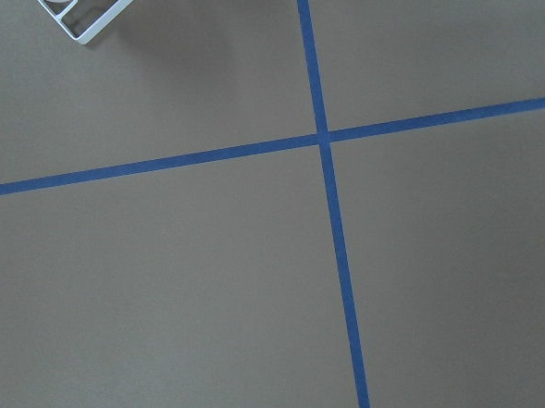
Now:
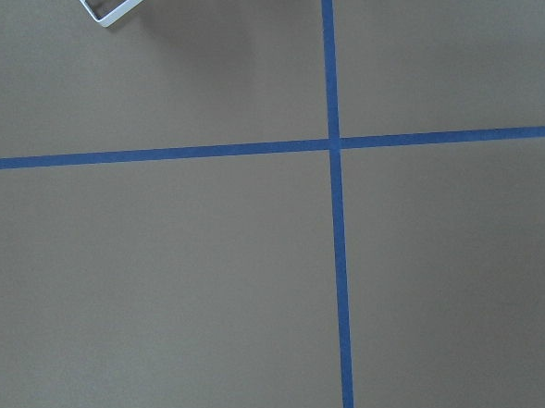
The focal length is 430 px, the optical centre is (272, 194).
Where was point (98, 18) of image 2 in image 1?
[76, 36]
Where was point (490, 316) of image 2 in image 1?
[497, 295]
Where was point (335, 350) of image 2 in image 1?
[344, 343]
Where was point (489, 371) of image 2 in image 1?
[500, 350]
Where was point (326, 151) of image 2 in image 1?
[315, 146]
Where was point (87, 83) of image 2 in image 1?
[71, 102]
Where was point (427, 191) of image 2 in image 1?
[420, 175]
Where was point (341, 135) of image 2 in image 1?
[330, 128]
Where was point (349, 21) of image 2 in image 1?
[326, 14]
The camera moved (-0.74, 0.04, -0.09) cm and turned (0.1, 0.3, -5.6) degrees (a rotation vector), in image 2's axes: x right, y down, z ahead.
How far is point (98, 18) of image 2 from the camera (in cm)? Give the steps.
In image 1: (76, 36)
Lens distortion: small
Corrected for the turn = (76, 36) rotated by (-0.1, -0.3, 5.6) degrees = (90, 18)
Shift in x = 90 - 98 = -8 px, too small to triangulate
Depth by eye ≈ 39.3 cm
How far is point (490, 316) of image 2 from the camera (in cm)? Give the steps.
In image 1: (497, 295)
Lens distortion: small
Corrected for the turn = (497, 295) rotated by (-0.1, -0.3, 5.6) degrees = (483, 317)
Shift in x = 483 - 490 = -7 px, too small to triangulate
Depth by eye ≈ 38.7 cm
